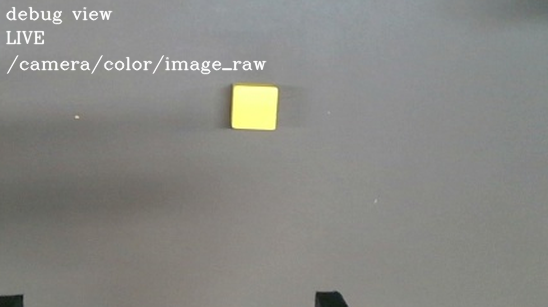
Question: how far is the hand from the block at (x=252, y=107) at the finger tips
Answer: 16.1 inches

